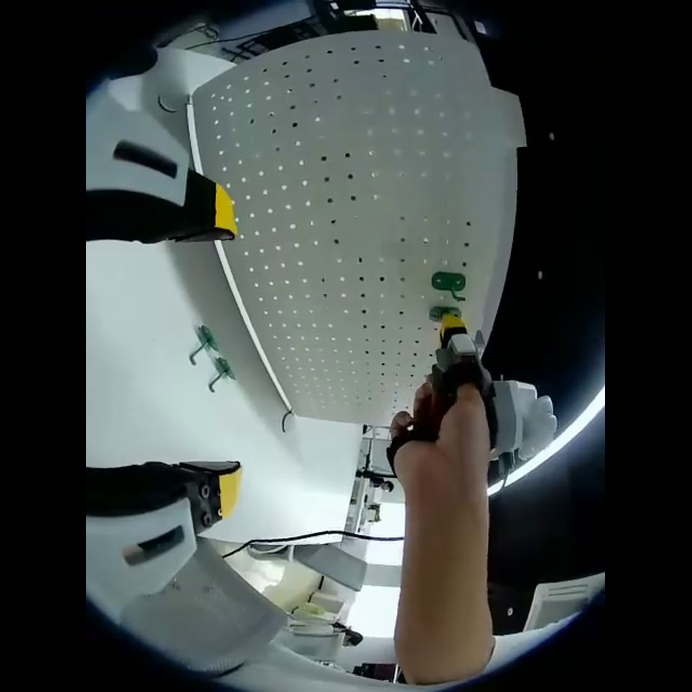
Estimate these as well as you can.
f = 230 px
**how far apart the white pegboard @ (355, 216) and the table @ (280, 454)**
51.8 centimeters

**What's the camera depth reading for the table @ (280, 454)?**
50.3 centimeters

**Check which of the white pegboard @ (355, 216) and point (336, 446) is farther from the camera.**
Point (336, 446)

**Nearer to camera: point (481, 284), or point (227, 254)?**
Point (481, 284)

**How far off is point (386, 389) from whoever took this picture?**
42.2 centimeters

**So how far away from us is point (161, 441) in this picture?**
19.5 centimeters

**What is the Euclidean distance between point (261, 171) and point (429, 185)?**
19.1 centimeters

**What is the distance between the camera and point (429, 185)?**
18.1 centimeters

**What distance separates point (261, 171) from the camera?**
19.8 centimeters

